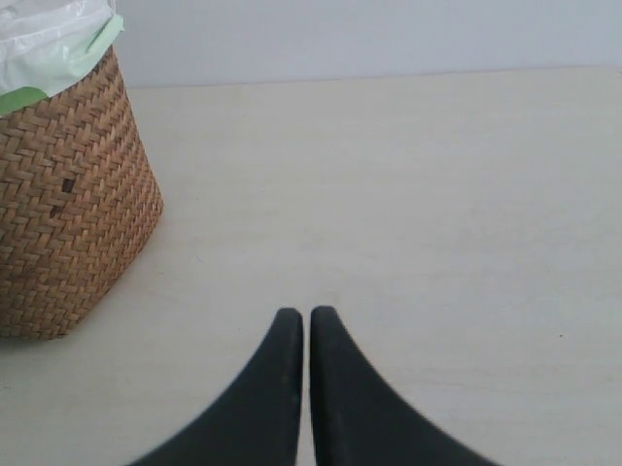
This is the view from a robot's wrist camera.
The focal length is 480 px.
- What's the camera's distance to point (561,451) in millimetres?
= 255
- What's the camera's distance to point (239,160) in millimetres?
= 507
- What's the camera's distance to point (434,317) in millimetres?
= 329
